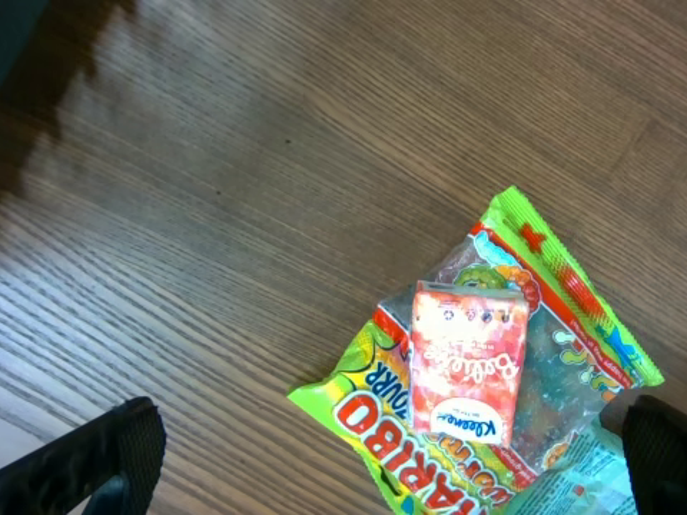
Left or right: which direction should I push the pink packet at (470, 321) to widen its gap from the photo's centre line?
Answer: right
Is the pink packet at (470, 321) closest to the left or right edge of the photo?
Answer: right
